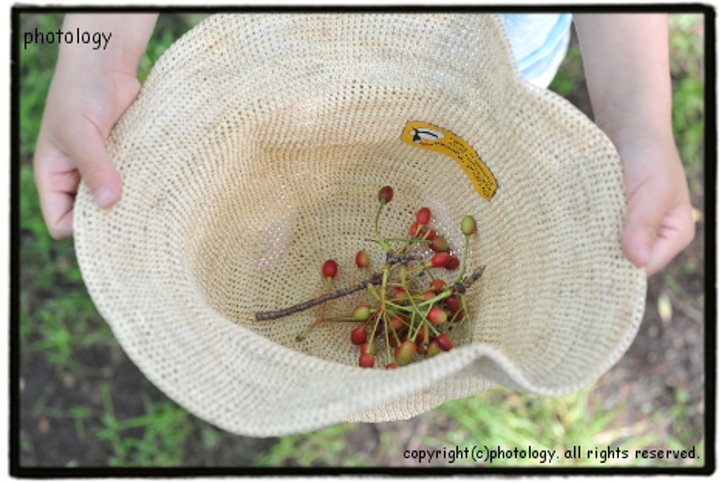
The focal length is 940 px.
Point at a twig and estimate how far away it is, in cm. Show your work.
Position in the image: (353, 290)
Opposite edges: (254, 315), (483, 268)
Span in the image = √((483 − 254)² + (315 − 268)²) = 234 px
Real span ≈ 13.6 cm
Distance = focal length × real span ÷ span in the image = 940 × 13.6 ÷ 234 = 54.6 cm
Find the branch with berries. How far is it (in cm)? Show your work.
Position in the image: (401, 294)
Opposite edges: (297, 339), (475, 231)
Span in the image = √((475 − 297)² + (339 − 231)²) = 208 px
Real span ≈ 12.3 cm
Distance = focal length × real span ÷ span in the image = 940 × 12.3 ÷ 208 = 55.6 cm
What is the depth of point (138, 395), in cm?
74.4
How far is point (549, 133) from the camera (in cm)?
48.6
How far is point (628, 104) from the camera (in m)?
0.53
